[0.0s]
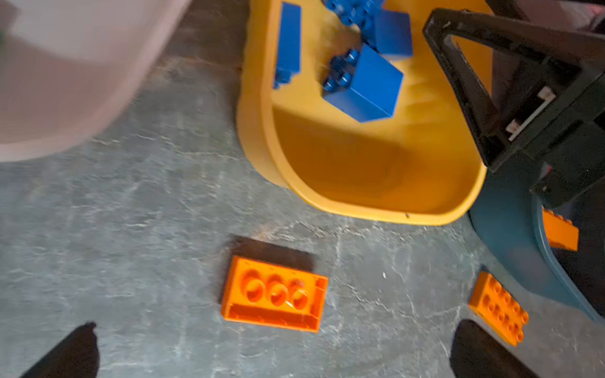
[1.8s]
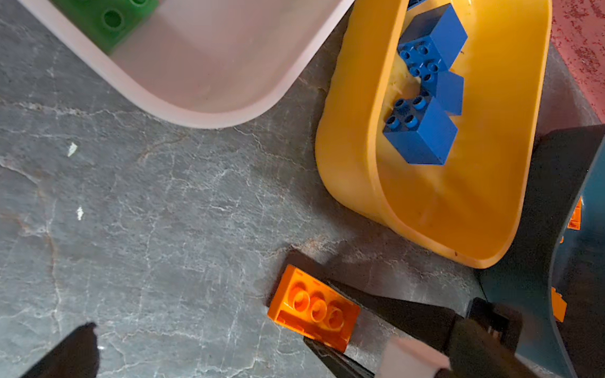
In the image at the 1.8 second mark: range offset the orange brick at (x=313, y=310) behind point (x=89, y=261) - 72 millimetres
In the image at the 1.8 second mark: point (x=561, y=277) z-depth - 462 millimetres
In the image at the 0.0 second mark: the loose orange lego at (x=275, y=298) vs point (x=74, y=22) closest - point (x=74, y=22)
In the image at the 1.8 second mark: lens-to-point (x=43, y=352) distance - 168 millimetres
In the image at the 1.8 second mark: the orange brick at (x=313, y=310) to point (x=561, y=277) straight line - 366 millimetres
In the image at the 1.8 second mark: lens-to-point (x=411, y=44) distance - 272 millimetres
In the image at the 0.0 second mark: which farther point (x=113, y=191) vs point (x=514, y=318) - point (x=514, y=318)
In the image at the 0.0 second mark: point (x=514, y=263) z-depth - 323 millimetres
